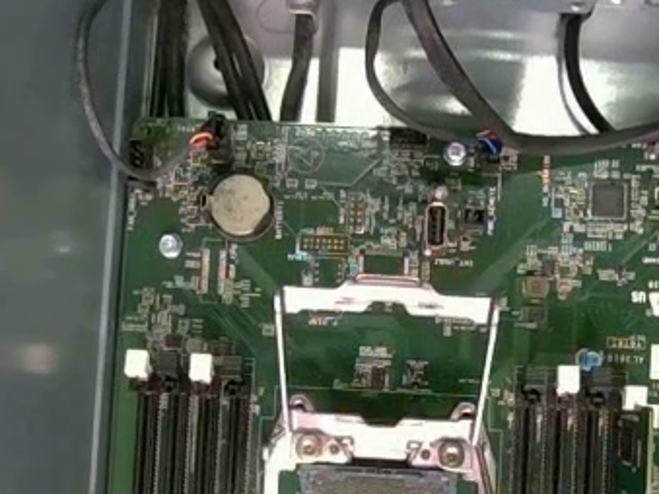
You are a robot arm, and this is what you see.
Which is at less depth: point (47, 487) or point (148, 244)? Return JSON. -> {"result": "point (47, 487)"}
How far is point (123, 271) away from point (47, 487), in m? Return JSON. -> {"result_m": 0.077}
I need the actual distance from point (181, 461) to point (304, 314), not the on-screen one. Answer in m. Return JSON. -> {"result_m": 0.063}
